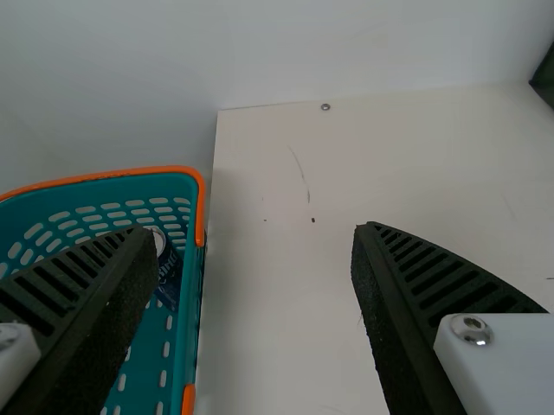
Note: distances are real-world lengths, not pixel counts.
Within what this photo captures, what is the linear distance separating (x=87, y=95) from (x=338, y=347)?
0.496 metres

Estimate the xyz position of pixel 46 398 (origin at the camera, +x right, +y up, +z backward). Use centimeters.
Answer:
(-4.1, -3.5, -5.9)

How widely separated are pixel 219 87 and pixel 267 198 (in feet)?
0.654

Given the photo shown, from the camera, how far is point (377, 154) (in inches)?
18.05

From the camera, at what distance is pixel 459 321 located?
0.067m

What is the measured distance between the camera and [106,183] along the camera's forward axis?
1.408 feet

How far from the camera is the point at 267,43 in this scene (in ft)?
1.506

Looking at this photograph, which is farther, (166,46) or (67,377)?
(166,46)

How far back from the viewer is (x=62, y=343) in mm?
69

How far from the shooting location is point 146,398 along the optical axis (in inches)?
17.21

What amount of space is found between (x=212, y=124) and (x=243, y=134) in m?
0.087

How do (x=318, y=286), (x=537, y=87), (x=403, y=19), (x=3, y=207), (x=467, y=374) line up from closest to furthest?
(x=467, y=374) < (x=318, y=286) < (x=3, y=207) < (x=403, y=19) < (x=537, y=87)

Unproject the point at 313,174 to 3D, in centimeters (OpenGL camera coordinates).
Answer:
(4.9, 3.7, -44.9)

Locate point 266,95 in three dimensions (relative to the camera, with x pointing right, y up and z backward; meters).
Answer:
(-0.017, 0.166, -0.523)

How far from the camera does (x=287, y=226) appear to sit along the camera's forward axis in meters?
0.405

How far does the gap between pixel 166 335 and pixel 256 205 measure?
23.7 cm

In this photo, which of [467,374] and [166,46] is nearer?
[467,374]

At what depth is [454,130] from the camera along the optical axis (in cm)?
47.1

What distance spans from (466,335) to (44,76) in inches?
23.46

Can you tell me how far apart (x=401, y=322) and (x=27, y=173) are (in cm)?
65.3

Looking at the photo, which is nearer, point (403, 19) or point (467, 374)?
point (467, 374)

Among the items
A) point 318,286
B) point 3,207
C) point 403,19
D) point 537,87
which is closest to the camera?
point 318,286

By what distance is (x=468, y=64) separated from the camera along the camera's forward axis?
0.494 meters
